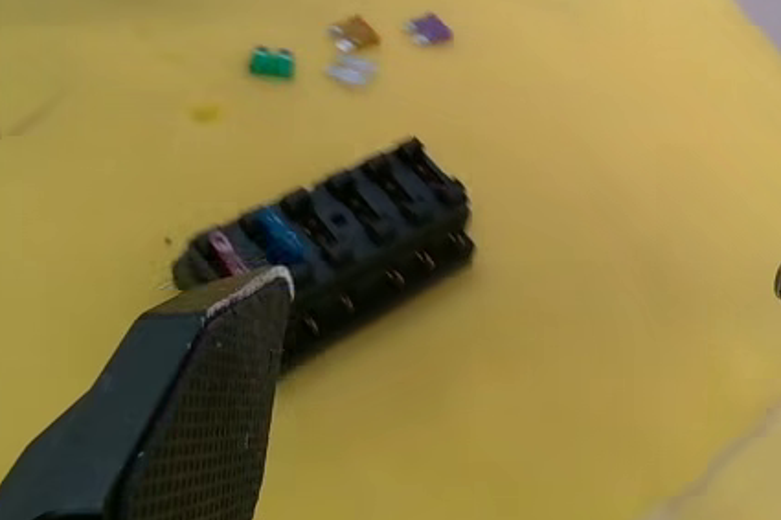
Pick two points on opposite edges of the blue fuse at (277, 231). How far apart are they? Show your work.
Actual size ≈ 1.9 cm
Edge pixels: (268, 207), (291, 264)
Apparent size = √((291 - 268)² + (264 - 207)²) = 61 px
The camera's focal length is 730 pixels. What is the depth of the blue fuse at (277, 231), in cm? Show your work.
Distance from the camera = focal length · actual size / apparent size = 730 · 1.9 / 61 = 22.7 cm
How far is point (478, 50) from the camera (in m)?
0.346
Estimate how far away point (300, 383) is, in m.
0.221
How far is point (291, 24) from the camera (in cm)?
32.2
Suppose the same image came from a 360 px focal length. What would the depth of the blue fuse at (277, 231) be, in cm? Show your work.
Distance from the camera = focal length · actual size / apparent size = 360 · 1.9 / 61 = 11.2 cm
